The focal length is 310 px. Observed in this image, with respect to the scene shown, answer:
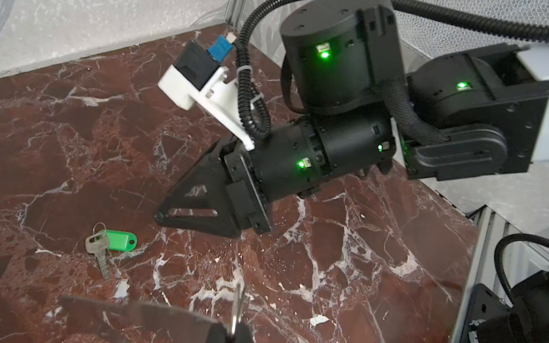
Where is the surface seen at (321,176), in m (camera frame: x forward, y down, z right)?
(0.260, 0.004, 0.036)

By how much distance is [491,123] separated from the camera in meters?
0.217

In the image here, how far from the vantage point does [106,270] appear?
341 mm

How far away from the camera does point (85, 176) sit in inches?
15.57

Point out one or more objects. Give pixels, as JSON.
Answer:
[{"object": "keyring", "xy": [239, 302]}]

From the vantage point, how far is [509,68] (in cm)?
23.6

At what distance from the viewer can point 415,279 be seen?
0.526 meters

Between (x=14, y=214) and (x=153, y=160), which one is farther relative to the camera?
(x=153, y=160)

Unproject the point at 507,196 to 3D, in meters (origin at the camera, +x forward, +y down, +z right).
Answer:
(0.702, 0.044, 0.455)

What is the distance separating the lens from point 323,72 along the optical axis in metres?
0.211

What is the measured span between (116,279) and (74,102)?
28.1 cm

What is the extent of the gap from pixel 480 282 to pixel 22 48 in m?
0.842

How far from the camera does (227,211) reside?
255 millimetres

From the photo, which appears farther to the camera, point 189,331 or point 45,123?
point 45,123

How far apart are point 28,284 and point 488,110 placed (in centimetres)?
42.3

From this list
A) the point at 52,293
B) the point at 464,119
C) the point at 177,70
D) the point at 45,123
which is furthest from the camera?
the point at 45,123

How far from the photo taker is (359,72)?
21.3 cm

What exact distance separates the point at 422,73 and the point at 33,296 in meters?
0.410
